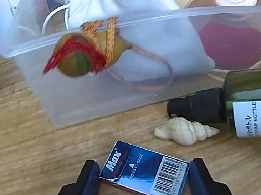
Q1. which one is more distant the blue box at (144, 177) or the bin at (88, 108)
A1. bin

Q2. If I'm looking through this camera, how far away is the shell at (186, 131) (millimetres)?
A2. 136

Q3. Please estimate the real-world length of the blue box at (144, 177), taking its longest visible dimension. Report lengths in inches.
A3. 1.9

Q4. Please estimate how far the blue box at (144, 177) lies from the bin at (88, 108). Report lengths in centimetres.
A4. 5.9

